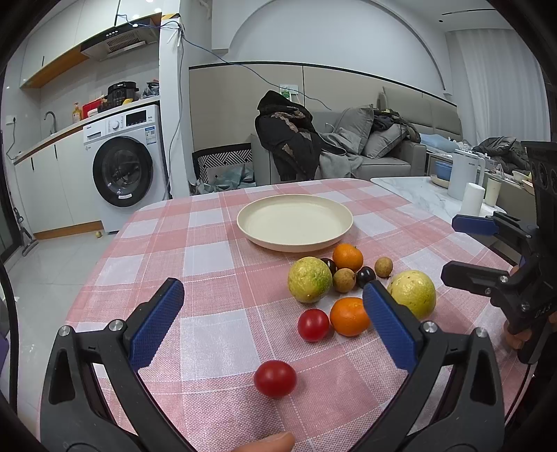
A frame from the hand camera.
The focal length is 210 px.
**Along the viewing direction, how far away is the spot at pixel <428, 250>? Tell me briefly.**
About 0.9 ft from the camera.

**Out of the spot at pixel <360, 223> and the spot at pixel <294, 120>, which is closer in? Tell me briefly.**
The spot at pixel <360, 223> is nearer the lens.

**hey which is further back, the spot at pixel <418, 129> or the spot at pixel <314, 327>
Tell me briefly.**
The spot at pixel <418, 129>, by depth.

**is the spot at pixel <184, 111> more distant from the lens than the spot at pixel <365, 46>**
No.

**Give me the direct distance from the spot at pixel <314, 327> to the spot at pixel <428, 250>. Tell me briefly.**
Straight line: 0.8 ft.

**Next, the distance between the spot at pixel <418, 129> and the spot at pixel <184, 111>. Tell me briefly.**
Close to 8.5 ft.

